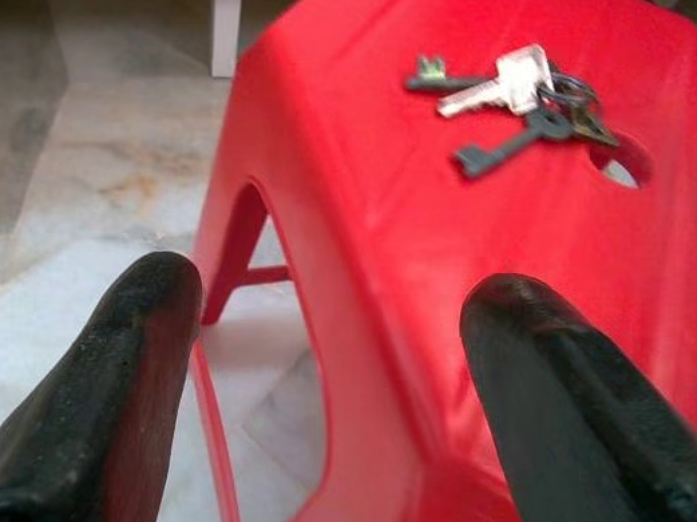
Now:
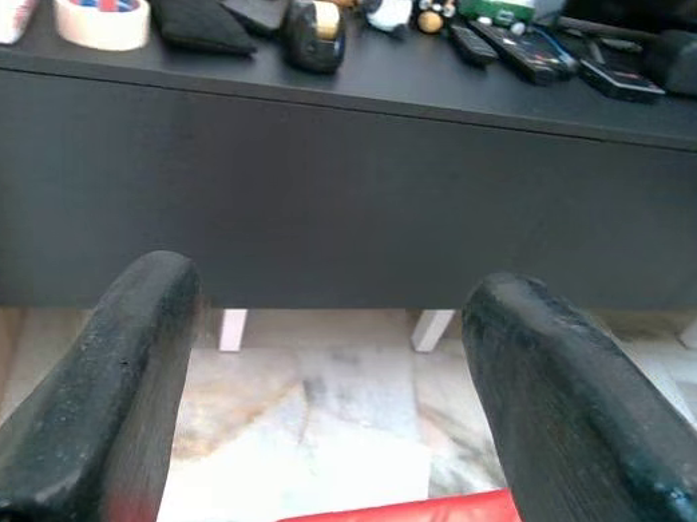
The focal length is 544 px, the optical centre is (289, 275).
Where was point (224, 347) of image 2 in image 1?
[217, 70]
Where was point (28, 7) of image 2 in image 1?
out of view
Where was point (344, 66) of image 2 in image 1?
out of view
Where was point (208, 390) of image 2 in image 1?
[204, 114]
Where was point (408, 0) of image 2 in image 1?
out of view
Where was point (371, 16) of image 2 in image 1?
out of view
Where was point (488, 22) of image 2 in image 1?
out of view
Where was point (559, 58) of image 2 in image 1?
out of view
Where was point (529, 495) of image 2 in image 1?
on the gripper
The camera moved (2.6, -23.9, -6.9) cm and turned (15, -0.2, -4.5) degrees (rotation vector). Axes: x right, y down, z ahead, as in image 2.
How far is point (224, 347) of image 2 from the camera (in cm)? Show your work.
In image 1: (217, 70)
Lens distortion: small
With the camera's turn undone = (217, 70) rotated by (-15, 0.2, 4.5) degrees = (233, 217)
Parallax in y = 217 - 347 = -130 px
Pixels from centre = 217 - 275 = -58 px
Depth = (focal length * move down - pixels from centre * move ahead) / parallax = (544 * (-23.9) - (-58) * (-6.9)) / (-130) = (-13001.6 - 400.2) / (-130) = -13401.8 / (-130) = 103.1 cm
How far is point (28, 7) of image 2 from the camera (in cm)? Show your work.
In image 1: out of view, so can't triangulate
Depth by eye ~ 54.9 cm
